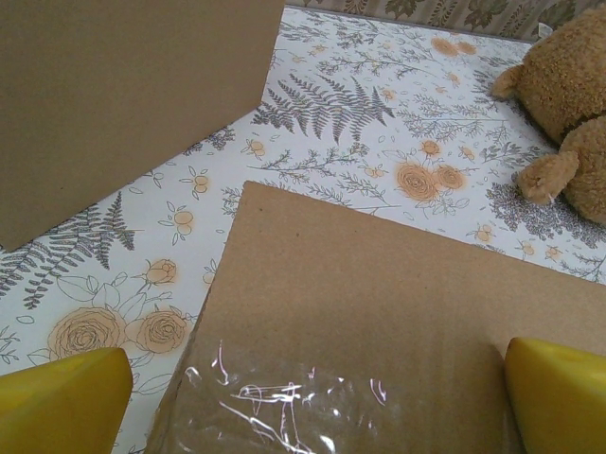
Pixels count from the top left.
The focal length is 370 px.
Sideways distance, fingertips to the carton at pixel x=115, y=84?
Around 10.6cm left.

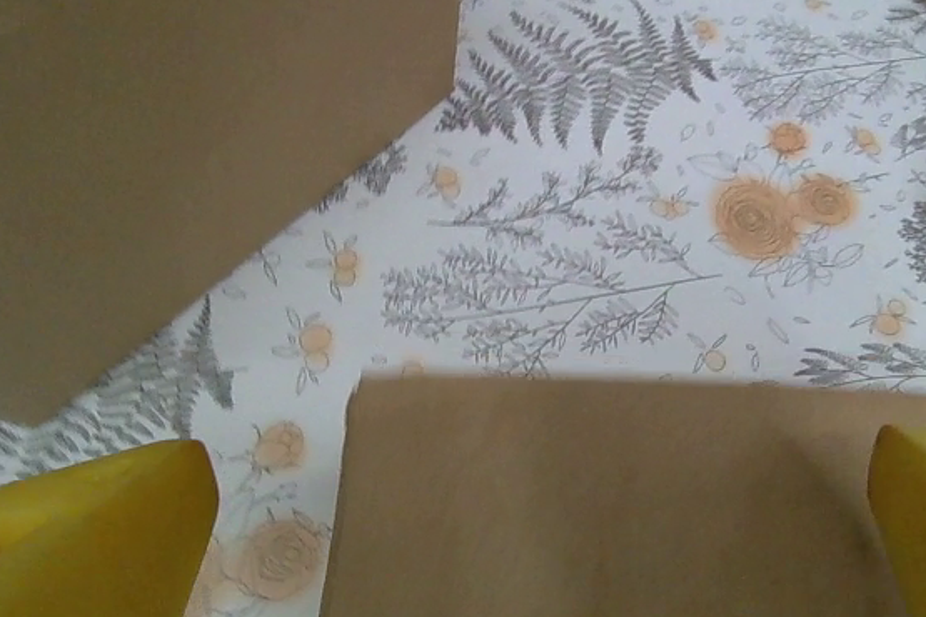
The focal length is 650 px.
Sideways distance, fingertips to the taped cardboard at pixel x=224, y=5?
Around 8.4cm left.

